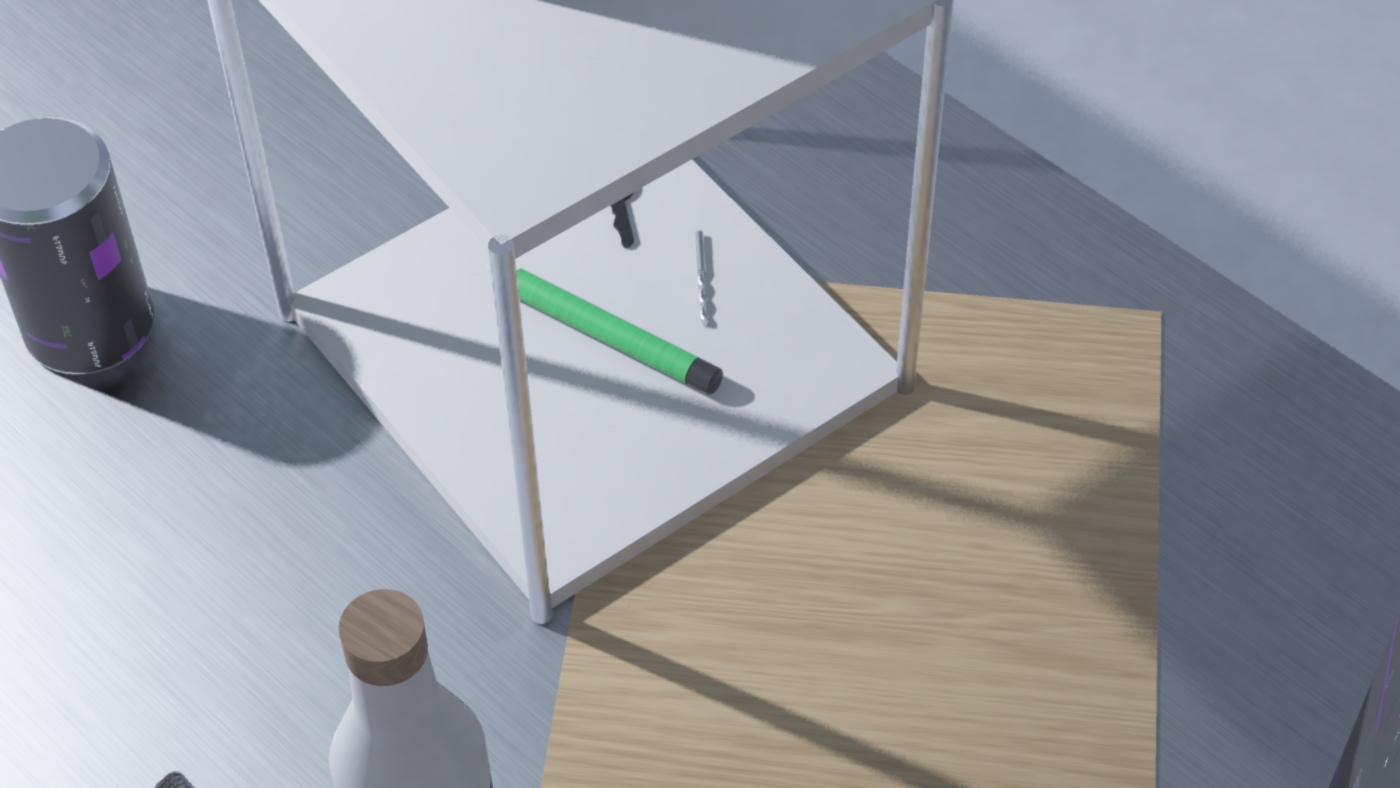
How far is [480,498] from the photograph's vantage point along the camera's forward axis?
1178 millimetres

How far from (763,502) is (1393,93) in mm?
1559

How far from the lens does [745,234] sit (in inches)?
50.20

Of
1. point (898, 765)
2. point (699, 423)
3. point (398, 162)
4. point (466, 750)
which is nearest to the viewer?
point (466, 750)

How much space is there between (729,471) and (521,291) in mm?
145

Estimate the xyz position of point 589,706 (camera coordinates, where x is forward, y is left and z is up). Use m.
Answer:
(1.125, 0.050, -0.141)

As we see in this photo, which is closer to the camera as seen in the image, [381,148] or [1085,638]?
[1085,638]

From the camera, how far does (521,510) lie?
3.542 ft

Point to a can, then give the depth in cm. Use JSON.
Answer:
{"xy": [69, 249], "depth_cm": 116.6}

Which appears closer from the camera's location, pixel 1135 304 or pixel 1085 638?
pixel 1085 638

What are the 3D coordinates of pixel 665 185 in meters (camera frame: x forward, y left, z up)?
(1.295, 0.018, 0.108)

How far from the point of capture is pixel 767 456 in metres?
1.192

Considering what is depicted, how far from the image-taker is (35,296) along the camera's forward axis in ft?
3.904

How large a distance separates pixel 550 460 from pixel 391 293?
132mm

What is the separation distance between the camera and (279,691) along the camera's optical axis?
44.59 inches

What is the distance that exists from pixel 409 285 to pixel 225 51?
19.0cm

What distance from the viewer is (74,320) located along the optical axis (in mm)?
1204

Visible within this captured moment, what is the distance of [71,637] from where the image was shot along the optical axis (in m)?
1.151
